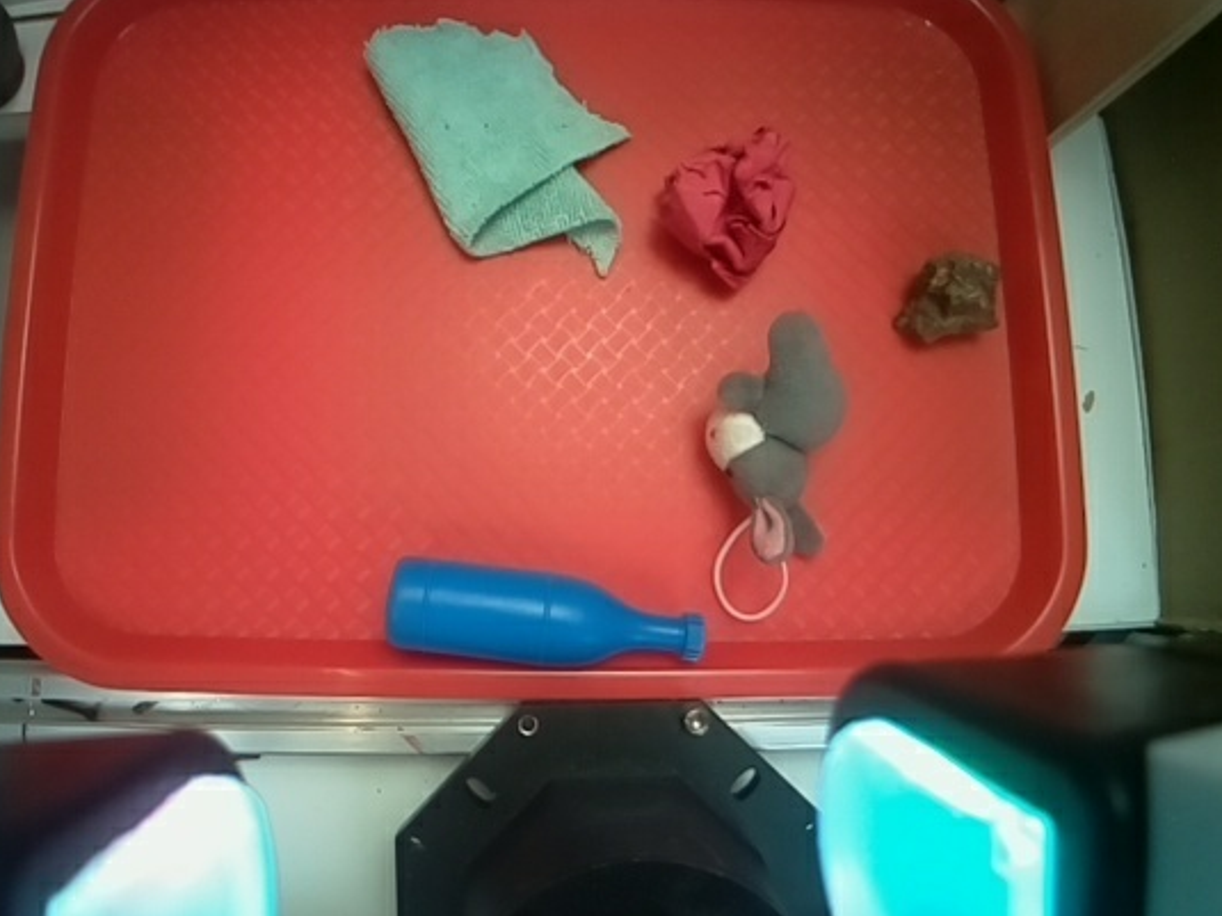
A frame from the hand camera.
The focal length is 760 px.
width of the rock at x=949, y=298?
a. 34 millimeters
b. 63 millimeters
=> a
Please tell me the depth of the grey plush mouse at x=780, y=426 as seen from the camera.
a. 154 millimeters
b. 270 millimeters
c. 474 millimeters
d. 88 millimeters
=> b
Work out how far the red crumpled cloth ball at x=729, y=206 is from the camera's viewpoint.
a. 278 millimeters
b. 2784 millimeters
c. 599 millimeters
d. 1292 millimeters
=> a
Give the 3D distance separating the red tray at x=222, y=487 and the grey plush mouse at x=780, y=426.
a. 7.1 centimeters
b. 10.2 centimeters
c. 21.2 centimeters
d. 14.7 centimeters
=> c
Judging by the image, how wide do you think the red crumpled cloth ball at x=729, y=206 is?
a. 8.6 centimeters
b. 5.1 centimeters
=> b
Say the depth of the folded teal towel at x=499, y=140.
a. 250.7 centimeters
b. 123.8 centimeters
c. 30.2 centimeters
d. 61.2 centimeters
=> c
